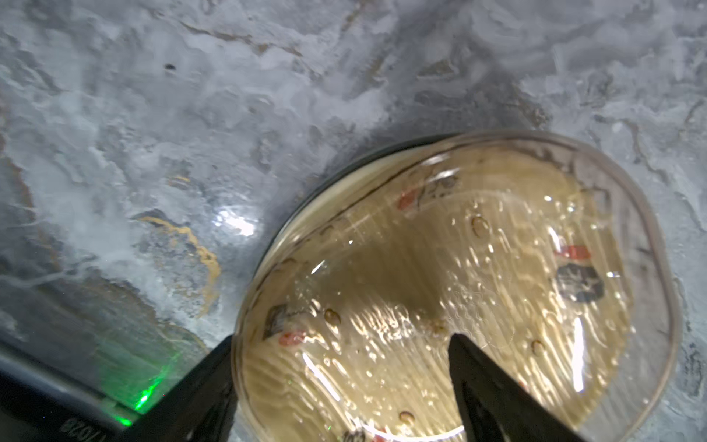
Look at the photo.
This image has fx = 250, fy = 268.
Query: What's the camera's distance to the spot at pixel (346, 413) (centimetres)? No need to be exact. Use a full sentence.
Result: The distance from the camera to the spot at pixel (346, 413) is 10 cm.
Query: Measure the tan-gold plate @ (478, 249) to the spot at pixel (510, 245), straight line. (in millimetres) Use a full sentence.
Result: As the crow flies, the tan-gold plate @ (478, 249) to the spot at pixel (510, 245) is 14 mm.
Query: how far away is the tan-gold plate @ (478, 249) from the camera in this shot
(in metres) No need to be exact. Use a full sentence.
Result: The tan-gold plate @ (478, 249) sits 0.10 m from the camera.
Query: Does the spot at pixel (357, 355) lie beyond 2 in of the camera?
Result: yes
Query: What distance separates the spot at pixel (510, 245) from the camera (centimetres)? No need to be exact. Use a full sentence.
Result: Measured from the camera, the spot at pixel (510, 245) is 10 cm away.
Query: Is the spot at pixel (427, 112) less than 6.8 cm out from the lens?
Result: no
